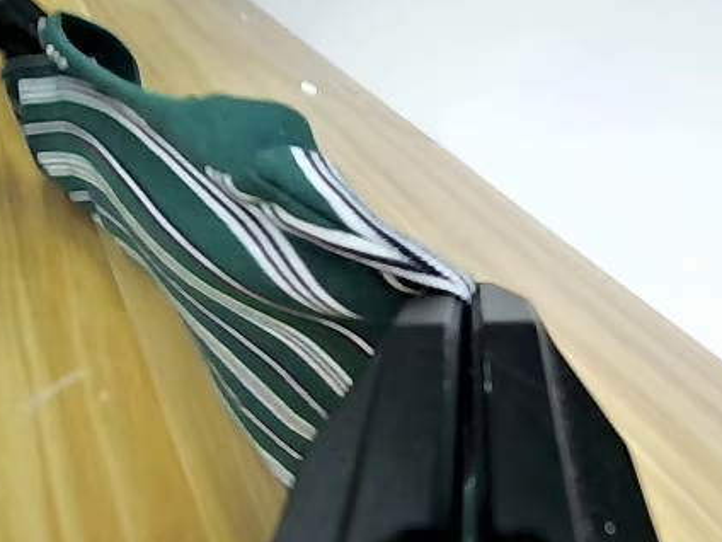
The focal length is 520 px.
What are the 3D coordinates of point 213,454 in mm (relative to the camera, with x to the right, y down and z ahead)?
(-58, 73, 216)

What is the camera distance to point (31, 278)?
0.829 feet

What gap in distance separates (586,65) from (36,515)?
69.5cm

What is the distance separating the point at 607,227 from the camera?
2.096 ft

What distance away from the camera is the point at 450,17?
74.3cm

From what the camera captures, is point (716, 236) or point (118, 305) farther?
point (716, 236)

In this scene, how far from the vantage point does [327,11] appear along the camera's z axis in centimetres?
87.8

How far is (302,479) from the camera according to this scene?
0.207 ft

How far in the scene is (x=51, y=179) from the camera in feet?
0.992

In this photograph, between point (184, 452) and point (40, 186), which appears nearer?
point (184, 452)

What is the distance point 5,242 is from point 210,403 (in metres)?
0.128

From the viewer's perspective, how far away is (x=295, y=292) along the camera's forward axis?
0.389 feet

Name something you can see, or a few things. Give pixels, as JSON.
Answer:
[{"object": "fabric", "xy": [208, 205]}]

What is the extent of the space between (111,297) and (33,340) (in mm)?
40

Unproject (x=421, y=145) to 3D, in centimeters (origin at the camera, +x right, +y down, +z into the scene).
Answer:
(8.9, -18.3, 74.4)

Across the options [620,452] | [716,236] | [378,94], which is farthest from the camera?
[378,94]

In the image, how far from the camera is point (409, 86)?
2.603 feet

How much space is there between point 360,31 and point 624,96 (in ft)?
1.432
